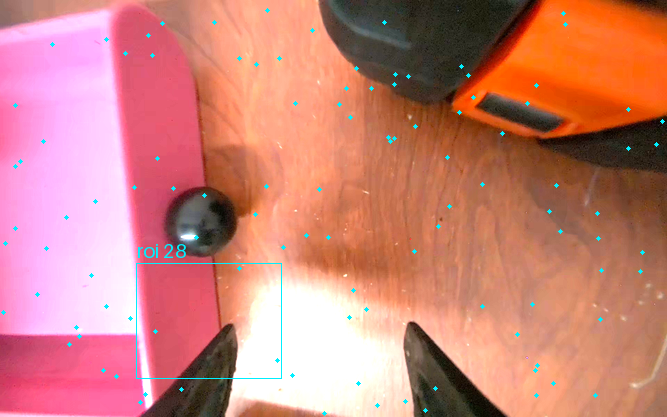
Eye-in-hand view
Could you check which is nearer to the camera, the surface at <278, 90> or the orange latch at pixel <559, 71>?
the orange latch at pixel <559, 71>
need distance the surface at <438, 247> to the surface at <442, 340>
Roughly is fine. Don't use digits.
four centimetres
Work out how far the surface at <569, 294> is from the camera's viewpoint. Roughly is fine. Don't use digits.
eleven centimetres
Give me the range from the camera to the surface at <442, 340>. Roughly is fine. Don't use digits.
twelve centimetres
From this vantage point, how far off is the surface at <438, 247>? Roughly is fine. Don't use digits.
eleven centimetres
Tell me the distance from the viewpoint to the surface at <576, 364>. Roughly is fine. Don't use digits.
eleven centimetres
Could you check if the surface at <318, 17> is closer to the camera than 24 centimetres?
yes
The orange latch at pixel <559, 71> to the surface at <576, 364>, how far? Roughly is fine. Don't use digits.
thirteen centimetres
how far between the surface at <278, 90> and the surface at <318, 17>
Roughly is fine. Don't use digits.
four centimetres
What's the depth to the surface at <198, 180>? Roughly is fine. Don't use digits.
thirteen centimetres
